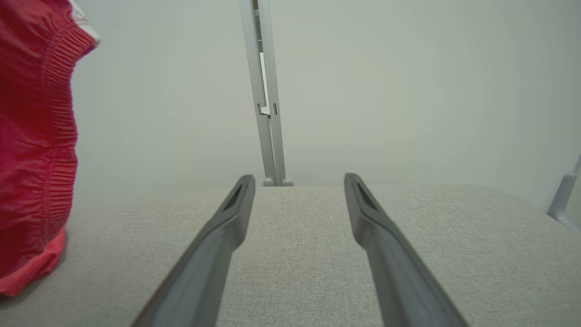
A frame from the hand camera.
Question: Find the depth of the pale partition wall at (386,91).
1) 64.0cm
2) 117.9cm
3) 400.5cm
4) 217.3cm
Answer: 1

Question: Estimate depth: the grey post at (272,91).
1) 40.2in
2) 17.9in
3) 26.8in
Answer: 3

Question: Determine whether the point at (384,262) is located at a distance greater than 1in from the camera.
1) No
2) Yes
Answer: 2

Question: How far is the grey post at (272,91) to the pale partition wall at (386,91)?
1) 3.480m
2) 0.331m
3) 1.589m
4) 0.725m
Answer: 2

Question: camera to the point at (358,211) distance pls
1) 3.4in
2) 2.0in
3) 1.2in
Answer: 1

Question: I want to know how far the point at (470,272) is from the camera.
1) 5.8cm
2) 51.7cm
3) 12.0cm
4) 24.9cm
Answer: 4

